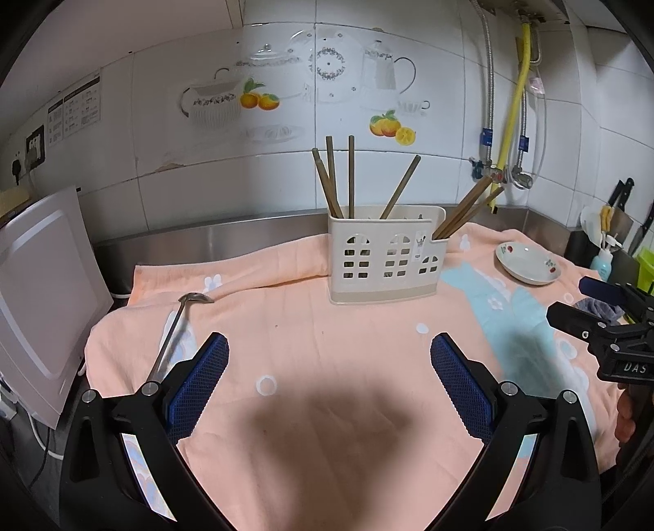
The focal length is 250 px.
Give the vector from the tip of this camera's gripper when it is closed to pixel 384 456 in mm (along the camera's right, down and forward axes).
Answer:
(54, 150, 55)

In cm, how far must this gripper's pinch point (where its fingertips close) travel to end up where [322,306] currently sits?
26.3

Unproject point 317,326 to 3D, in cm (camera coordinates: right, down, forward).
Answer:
(-1.7, 8.9, 35.0)

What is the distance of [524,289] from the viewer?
0.41m

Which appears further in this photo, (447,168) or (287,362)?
(447,168)

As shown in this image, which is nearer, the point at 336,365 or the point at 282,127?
the point at 336,365

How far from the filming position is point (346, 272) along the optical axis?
37.2 centimetres

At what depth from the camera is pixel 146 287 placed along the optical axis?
1.252ft

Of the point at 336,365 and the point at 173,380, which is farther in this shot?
the point at 336,365

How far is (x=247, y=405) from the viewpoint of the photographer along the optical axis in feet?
0.77

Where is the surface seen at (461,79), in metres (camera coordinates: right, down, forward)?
(0.286, -0.400, 0.376)

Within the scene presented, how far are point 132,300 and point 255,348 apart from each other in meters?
0.28

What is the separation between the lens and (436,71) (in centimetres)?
36.2

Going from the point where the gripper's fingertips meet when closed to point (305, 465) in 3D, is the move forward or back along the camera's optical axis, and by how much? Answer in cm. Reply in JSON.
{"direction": "forward", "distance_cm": 4.8}

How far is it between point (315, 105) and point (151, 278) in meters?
0.43

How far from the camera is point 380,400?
24.5 centimetres

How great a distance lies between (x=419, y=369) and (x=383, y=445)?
0.11 m

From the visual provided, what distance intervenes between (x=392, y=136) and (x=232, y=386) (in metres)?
0.48

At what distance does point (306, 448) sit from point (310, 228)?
34.4 cm

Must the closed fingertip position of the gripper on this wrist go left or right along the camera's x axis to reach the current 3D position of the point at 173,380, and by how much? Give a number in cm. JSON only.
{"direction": "left", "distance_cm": 5.5}

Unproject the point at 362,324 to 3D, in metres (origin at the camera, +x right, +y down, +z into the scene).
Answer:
(0.048, 0.088, 0.354)

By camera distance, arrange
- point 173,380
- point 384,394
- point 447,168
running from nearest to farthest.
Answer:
point 173,380, point 384,394, point 447,168

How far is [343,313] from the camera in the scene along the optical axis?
1.236 ft

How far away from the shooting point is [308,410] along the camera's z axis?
23.5cm

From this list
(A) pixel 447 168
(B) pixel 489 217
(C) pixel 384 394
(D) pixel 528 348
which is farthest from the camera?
(B) pixel 489 217

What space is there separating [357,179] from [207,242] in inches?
11.61

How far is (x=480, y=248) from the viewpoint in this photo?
542 mm
